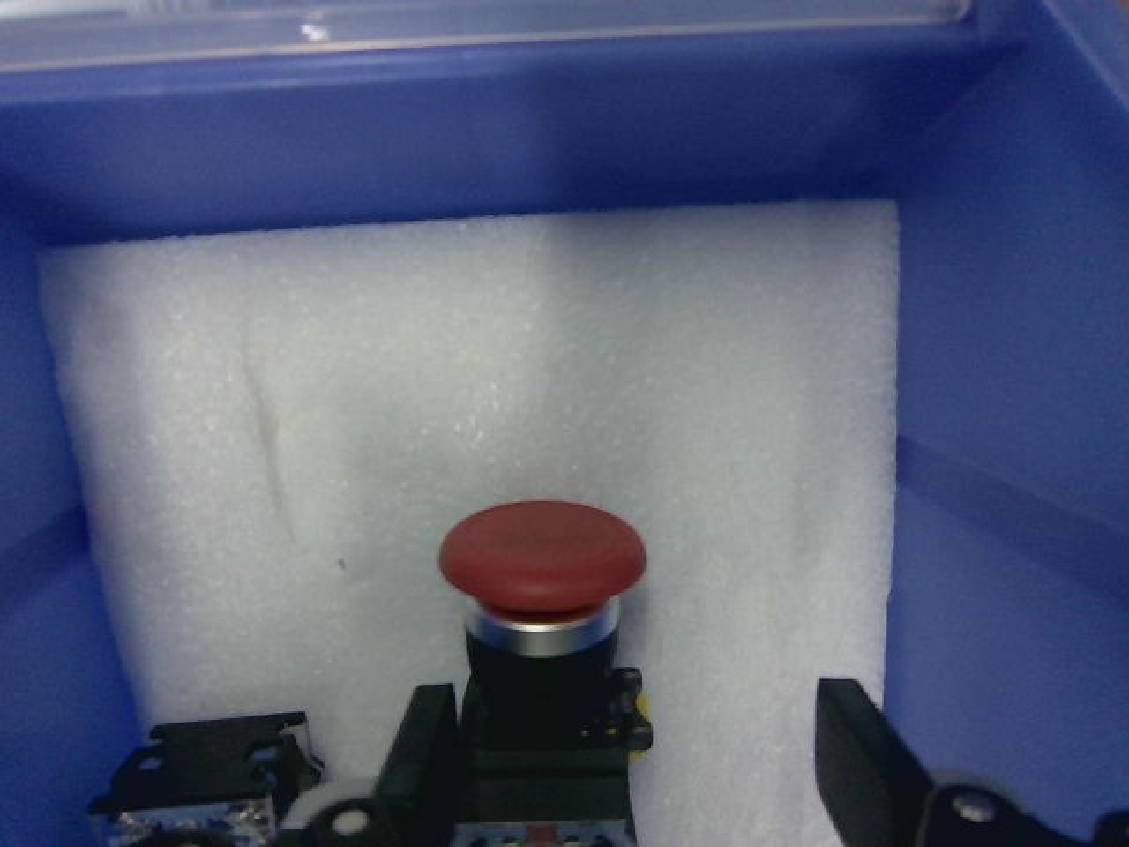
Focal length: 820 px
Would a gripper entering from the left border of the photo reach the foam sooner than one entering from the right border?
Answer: yes
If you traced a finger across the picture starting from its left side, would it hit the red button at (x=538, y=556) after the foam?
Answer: yes
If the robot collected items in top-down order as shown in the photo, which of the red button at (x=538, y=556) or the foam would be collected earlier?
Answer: the foam
